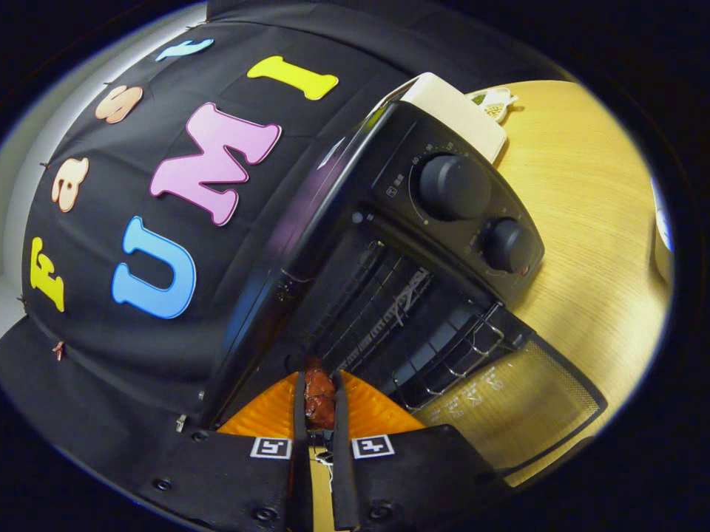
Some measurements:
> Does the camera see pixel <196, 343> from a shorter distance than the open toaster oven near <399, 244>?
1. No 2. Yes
1
